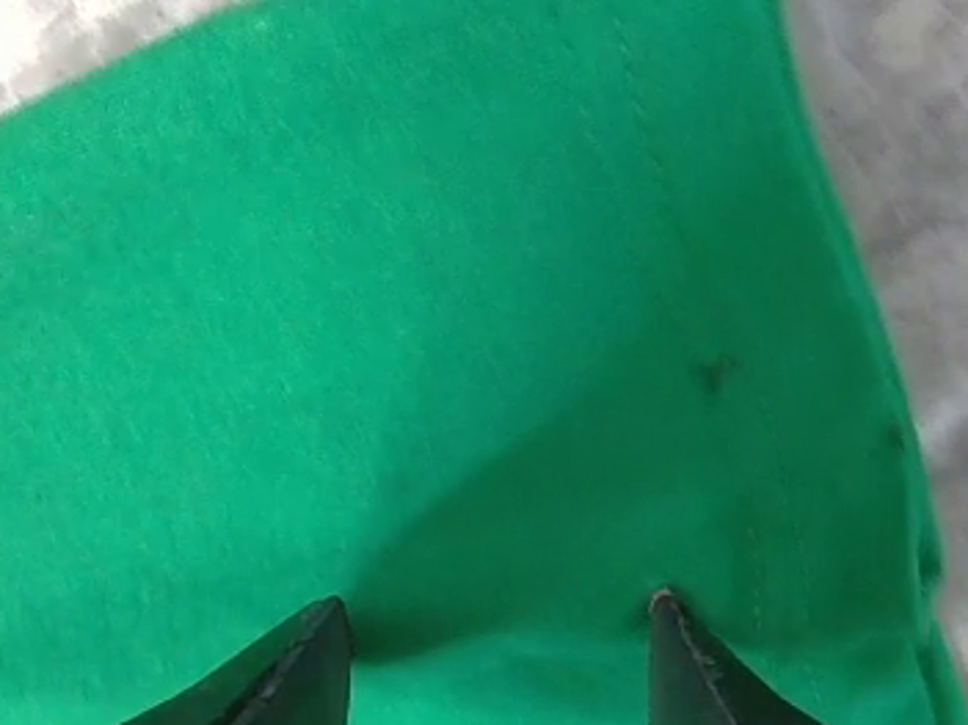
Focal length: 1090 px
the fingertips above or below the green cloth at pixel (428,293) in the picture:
below
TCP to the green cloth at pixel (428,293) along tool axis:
3cm
